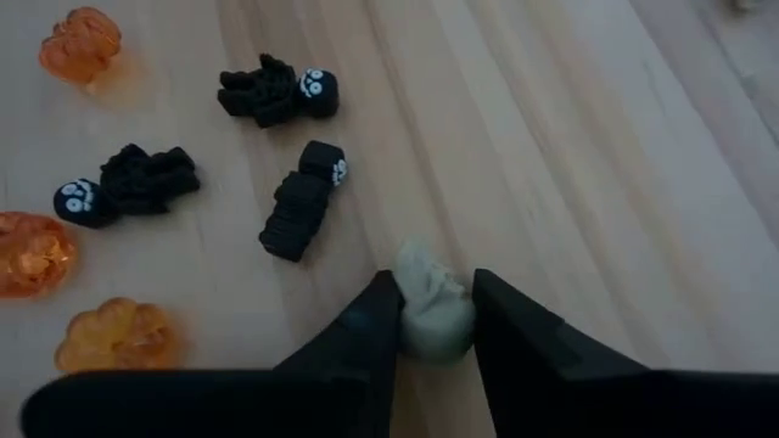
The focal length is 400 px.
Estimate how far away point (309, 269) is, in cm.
11.1
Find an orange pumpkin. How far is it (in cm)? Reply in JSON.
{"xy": [82, 44], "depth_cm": 11.3}
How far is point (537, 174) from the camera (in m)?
0.122
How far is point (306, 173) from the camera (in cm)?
11.0
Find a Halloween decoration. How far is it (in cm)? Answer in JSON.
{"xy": [263, 95], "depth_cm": 11.5}
